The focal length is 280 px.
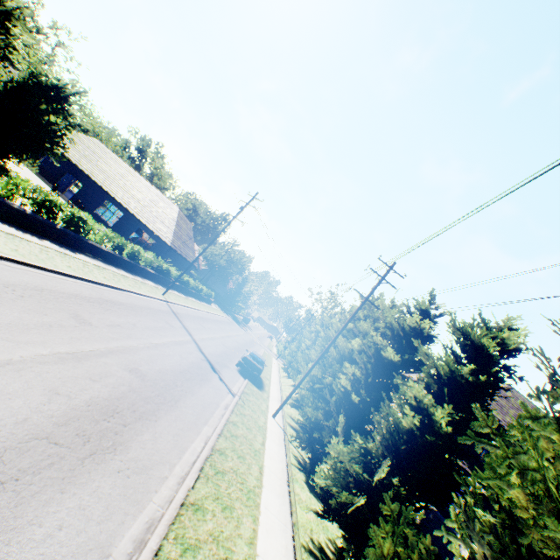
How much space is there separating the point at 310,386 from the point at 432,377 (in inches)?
421

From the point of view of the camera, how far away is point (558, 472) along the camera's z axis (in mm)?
4223

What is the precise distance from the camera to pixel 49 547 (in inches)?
141

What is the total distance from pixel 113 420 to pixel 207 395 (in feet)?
19.3

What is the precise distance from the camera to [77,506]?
425 cm

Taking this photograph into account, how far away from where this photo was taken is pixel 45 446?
4.66m

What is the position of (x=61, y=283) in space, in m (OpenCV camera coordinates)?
(-8.35, 0.15, 10.70)

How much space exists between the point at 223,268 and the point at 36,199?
197 feet

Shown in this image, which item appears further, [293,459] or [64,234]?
[64,234]

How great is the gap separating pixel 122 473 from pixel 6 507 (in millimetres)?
1971

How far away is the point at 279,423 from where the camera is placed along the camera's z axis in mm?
16062

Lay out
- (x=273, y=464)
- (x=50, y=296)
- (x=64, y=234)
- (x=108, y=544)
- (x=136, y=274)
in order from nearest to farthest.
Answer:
(x=108, y=544)
(x=50, y=296)
(x=273, y=464)
(x=64, y=234)
(x=136, y=274)

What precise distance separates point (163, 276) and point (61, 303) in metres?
18.3

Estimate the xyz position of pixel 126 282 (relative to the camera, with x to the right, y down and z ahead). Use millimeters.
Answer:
(-9795, 140, 17859)

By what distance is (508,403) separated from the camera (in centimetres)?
1998

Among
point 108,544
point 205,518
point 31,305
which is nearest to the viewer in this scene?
point 108,544

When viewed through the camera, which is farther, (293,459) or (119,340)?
(293,459)

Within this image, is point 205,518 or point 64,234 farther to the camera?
point 64,234

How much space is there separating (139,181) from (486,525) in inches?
1635

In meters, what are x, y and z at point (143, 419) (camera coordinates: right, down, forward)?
(-3.54, 3.61, 7.23)

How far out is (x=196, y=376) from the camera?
12.8 metres

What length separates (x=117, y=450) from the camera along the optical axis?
5750 millimetres

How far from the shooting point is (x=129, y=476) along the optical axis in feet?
17.7
